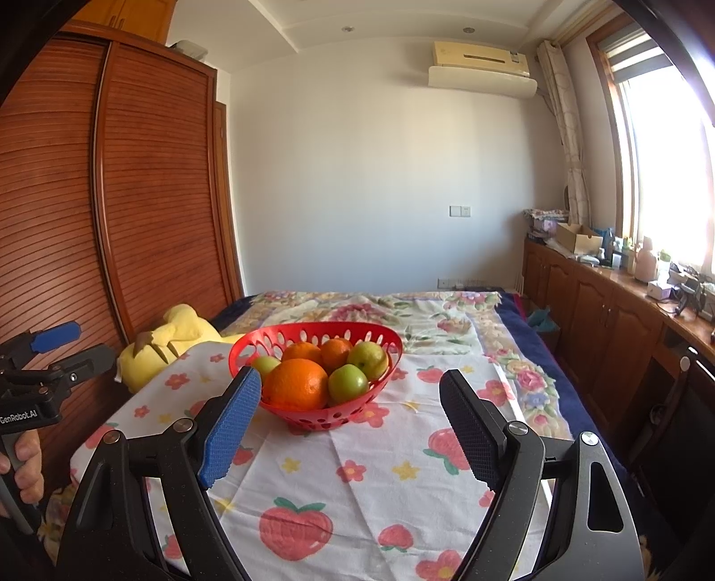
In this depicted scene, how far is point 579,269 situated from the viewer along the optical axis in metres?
1.175

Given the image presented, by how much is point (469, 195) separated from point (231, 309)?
1874 mm

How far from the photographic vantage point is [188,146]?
0.988 metres

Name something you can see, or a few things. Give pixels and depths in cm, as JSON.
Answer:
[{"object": "plush", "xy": [170, 344], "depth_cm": 71.4}]

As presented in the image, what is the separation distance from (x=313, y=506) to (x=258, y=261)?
2.388 meters

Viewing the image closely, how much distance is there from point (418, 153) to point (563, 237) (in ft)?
4.049

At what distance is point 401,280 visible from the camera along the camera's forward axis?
2.268 m

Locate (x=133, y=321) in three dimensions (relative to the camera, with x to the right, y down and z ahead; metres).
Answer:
(-0.790, 0.093, 0.775)

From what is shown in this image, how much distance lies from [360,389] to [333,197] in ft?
6.608

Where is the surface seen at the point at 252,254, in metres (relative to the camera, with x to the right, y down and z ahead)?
(-0.890, -0.381, 2.404)

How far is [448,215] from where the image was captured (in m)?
2.005

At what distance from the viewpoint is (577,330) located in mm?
1194

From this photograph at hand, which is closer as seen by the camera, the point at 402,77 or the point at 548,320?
the point at 548,320

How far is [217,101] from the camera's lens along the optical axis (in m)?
1.738

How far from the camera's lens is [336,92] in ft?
5.802

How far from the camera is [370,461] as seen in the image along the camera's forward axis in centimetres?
29.8

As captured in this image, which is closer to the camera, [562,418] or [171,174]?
[562,418]

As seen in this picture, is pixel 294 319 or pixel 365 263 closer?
pixel 294 319
